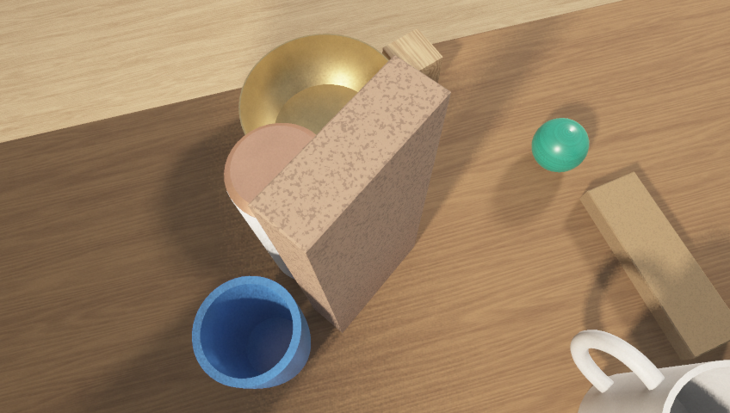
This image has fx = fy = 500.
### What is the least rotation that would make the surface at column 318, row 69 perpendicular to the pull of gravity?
55°.

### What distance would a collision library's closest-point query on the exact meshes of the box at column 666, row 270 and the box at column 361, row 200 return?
5.1 in.

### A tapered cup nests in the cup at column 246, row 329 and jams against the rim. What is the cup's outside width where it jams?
1.9 in.

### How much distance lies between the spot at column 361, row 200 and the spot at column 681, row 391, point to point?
10.4 in.

